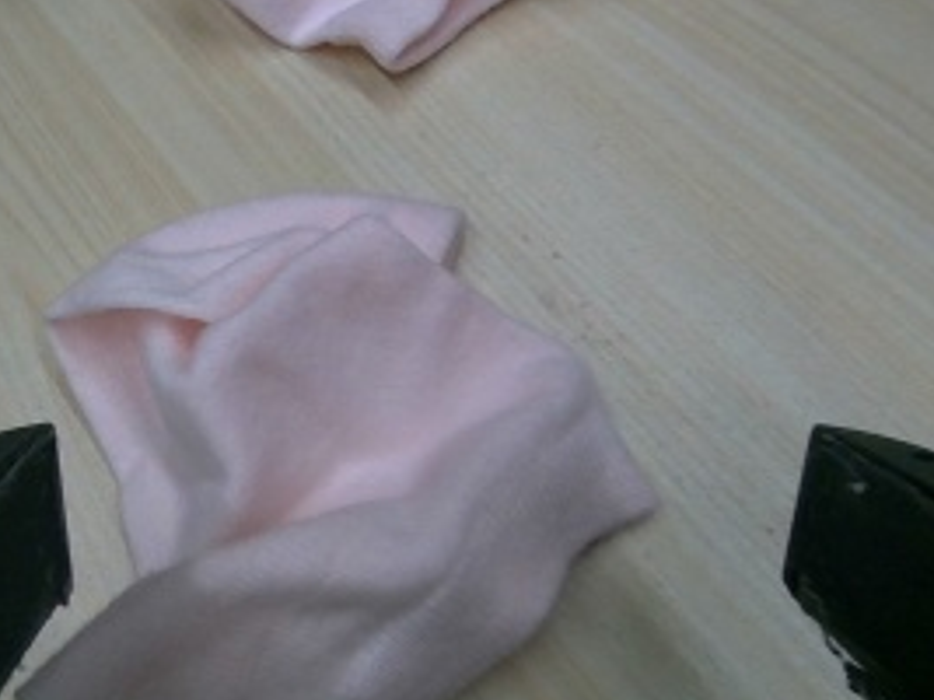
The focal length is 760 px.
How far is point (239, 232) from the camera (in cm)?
14.7
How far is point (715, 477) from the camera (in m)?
0.129
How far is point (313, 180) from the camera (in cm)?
15.7
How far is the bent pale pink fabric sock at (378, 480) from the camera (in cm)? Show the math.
True span ≈ 9.6 cm
Opposite edges: (105, 458), (652, 502)
Span in pixels = √((652 - 105)² + (502 - 458)²) = 549 px
Depth = focal length · true span / span in pixels = 760 · 9.6 / 549 = 13.3 cm
